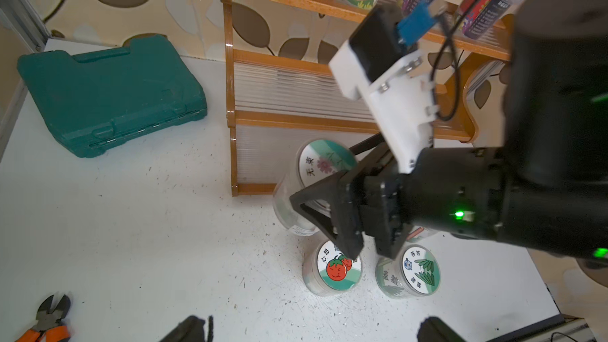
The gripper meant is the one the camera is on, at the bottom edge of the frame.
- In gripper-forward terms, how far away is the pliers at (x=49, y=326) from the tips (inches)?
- 5.0 in.
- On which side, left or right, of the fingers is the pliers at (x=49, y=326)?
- Left.
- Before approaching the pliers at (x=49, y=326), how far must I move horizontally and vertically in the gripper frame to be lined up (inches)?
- Left 13.4 in / down 7.0 in.
